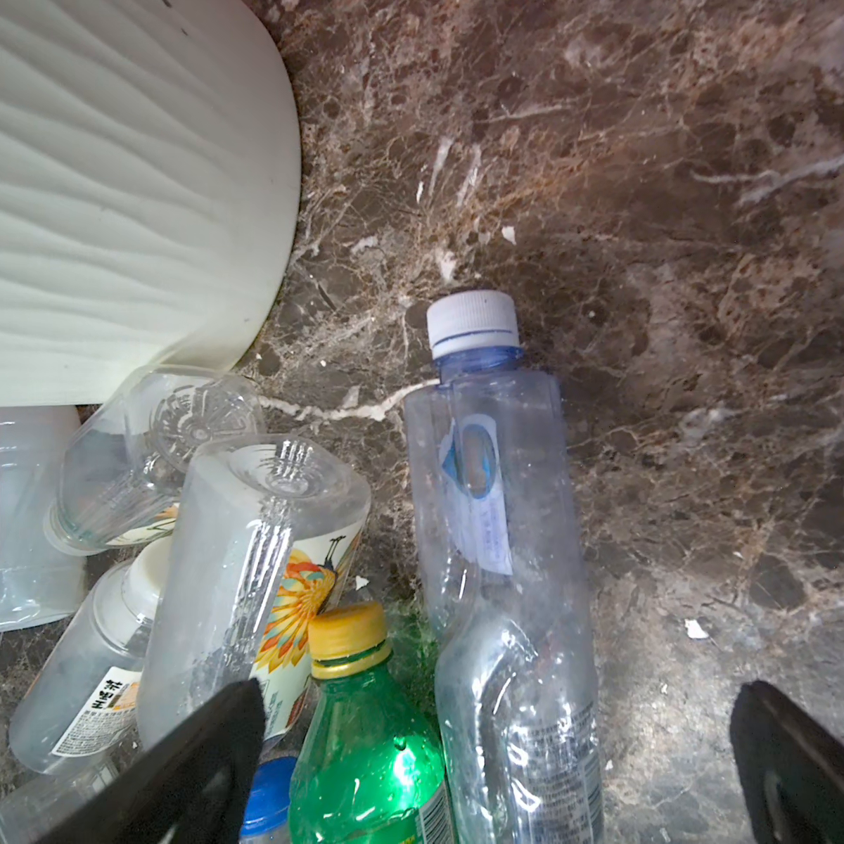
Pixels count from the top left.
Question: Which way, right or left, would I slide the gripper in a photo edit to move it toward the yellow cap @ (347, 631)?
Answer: Left

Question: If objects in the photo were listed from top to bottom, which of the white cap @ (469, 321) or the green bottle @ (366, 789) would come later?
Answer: The green bottle

